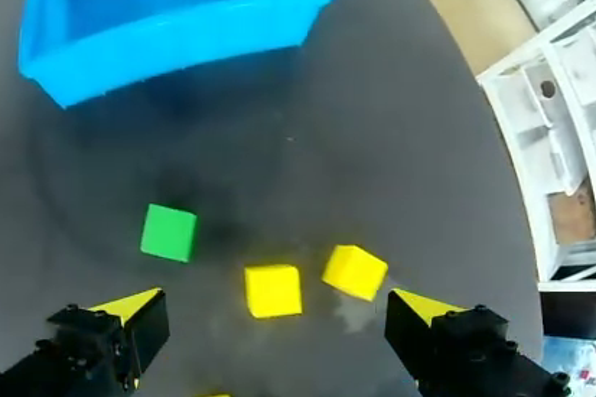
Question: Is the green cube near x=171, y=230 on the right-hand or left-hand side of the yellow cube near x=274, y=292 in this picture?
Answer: left

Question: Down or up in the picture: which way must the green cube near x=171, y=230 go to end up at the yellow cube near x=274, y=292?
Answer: down

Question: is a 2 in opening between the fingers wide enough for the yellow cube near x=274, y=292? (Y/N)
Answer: Y

